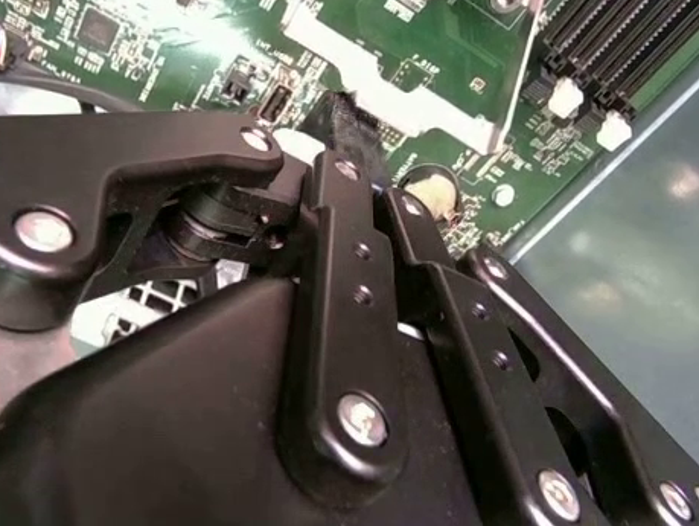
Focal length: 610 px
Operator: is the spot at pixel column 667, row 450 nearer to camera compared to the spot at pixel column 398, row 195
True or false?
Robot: true
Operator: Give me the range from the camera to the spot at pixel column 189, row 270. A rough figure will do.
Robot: approximately 11 cm
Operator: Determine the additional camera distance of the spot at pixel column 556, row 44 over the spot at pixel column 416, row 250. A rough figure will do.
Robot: approximately 7 cm
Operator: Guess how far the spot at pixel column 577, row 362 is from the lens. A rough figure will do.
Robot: approximately 12 cm
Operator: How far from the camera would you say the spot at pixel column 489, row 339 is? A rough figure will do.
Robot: approximately 10 cm
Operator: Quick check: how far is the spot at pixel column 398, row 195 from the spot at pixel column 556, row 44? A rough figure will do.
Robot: approximately 9 cm
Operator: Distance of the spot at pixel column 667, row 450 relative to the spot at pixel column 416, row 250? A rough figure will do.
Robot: approximately 5 cm
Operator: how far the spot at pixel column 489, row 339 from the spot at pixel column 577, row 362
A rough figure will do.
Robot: approximately 3 cm
